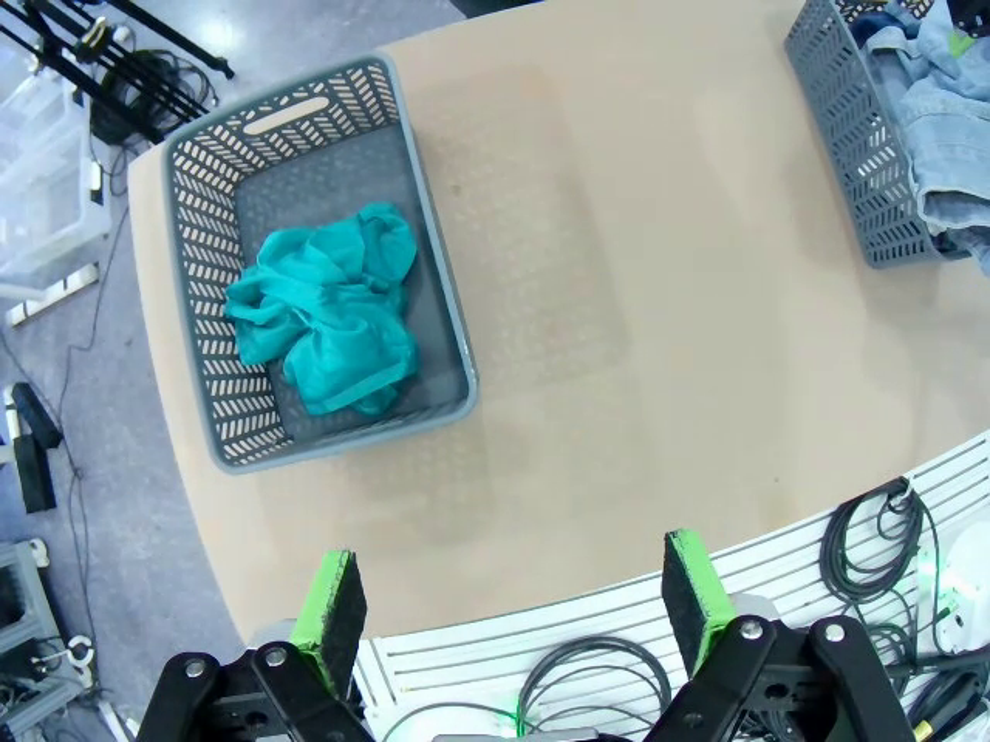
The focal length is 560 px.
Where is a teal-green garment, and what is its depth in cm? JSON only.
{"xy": [320, 300], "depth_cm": 39.9}
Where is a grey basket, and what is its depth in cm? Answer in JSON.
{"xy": [320, 146], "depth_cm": 51.8}
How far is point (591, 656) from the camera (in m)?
0.654
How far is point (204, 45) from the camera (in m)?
1.447
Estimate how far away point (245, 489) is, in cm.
54.0
